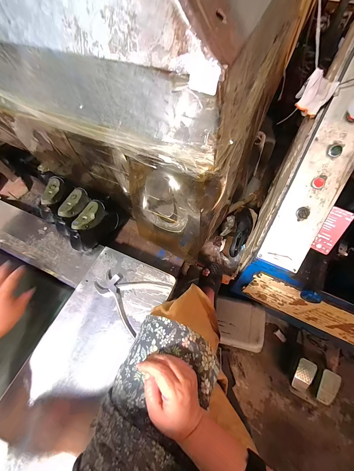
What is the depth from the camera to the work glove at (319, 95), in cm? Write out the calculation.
Opposite edges: (328, 79), (302, 114)
True span across the line of sight ≈ 11.1 cm
Span in the image = sqrt((328 - 302)^2 + (114 - 79)^2) = 44 px
Focal length ≈ 220 px
Distance = focal length * true span / span in the image = 220 * 11.1 / 44 = 55.5 cm
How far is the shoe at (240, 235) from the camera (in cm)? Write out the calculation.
Opposite edges: (245, 207), (235, 256)
True span across the line of sight ≈ 23.9 cm
Span in the image = sqrt((245 - 235)^2 + (256 - 207)^2) = 50 px
Distance = focal length * true span / span in the image = 220 * 23.9 / 50 = 105.2 cm
